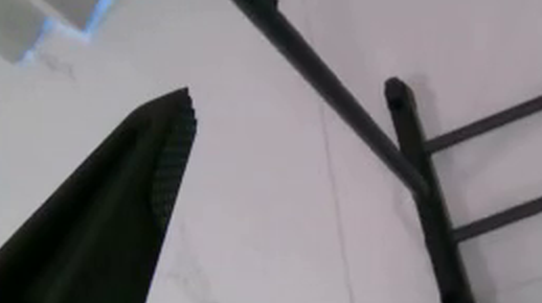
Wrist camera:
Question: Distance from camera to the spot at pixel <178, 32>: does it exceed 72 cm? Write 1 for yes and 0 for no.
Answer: 1

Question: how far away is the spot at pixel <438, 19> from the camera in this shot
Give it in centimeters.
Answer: 104.5 cm

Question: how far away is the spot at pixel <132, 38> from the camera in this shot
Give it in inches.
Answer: 54.5 in

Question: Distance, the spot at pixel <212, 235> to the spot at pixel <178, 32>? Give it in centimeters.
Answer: 43.8 cm

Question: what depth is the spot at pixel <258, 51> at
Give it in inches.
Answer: 47.4 in

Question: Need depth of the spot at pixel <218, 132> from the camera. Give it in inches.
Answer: 46.1 in

